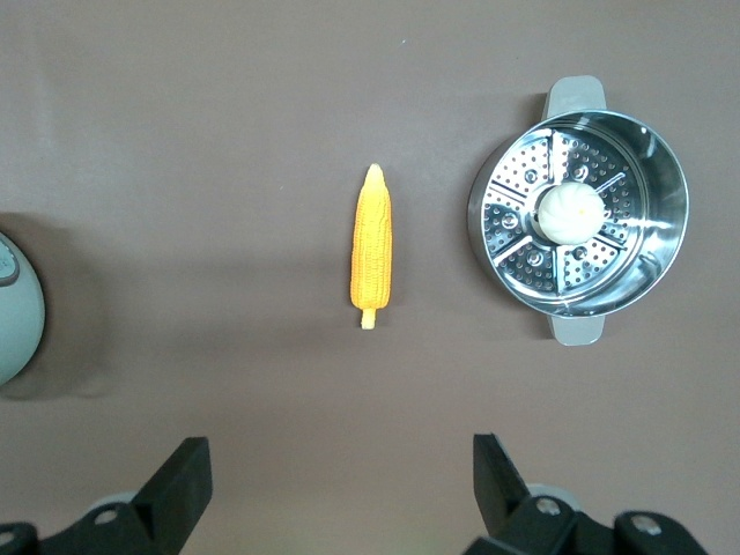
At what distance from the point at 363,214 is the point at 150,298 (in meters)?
0.31

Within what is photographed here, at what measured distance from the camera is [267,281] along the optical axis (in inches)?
23.50

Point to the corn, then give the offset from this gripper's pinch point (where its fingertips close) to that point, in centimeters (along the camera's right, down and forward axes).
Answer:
[372,248], offset (1.1, -9.8, 38.2)

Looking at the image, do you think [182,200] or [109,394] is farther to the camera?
[109,394]

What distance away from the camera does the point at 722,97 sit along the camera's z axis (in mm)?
553

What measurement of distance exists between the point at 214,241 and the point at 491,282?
371mm

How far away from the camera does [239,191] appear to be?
0.58m

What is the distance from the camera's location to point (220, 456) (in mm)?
638

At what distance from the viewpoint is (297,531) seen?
0.66 meters

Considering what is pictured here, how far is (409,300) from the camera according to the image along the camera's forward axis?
1.972 ft

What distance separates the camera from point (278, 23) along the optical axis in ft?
1.78

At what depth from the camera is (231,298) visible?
601 mm

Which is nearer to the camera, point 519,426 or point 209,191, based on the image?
point 209,191

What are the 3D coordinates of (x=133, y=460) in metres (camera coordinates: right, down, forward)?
(-0.346, 0.262, 0.640)

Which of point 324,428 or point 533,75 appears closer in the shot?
point 533,75

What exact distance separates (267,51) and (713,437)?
802 mm

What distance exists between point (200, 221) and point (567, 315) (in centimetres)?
47.5

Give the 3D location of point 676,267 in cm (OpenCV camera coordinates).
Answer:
(40.5, -1.6, 59.1)
